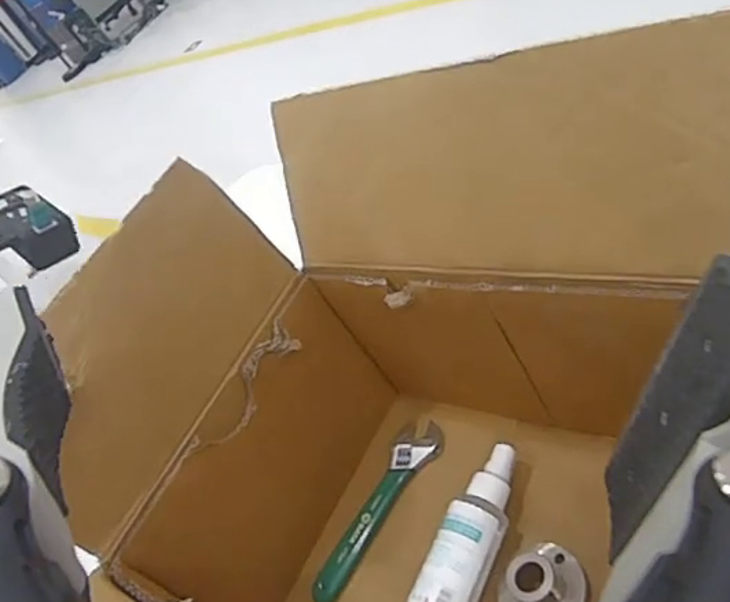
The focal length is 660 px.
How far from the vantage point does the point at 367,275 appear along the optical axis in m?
0.440

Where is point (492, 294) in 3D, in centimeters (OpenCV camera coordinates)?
(7.0, -0.3, 38.0)

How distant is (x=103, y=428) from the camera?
15.00 inches

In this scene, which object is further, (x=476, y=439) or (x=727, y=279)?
(x=476, y=439)

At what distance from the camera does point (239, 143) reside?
8.613 ft

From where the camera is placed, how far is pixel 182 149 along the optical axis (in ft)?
9.484

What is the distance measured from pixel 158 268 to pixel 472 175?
0.664 ft

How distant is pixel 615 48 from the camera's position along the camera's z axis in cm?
29.6

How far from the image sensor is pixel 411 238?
0.407 metres

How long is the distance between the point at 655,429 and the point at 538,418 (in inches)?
15.29

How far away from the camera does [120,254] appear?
406 mm

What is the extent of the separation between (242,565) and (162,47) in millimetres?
4366

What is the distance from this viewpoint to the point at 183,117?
10.302ft

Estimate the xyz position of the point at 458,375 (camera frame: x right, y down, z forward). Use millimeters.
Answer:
(64, 54, 480)

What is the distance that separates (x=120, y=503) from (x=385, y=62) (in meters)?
2.329

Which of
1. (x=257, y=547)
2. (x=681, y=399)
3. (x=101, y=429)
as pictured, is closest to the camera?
(x=681, y=399)

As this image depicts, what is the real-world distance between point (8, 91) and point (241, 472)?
622.0 cm

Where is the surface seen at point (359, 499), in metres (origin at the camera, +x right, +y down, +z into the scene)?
(-0.008, 0.152, 0.511)

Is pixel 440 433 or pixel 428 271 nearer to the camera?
pixel 428 271

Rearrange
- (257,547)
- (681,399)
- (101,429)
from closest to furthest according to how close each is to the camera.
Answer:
(681,399) → (101,429) → (257,547)

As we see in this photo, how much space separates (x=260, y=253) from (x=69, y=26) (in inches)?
211.11

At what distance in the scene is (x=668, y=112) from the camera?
0.942 feet
